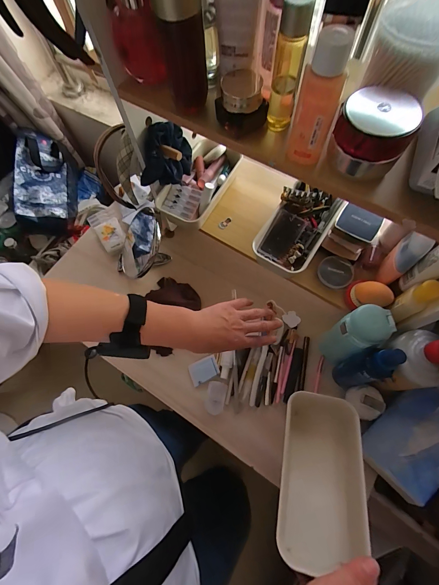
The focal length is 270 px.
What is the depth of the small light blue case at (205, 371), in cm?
52.4
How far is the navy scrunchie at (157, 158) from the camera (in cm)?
46.5
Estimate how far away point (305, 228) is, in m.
0.46
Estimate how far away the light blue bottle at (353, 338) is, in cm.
45.8
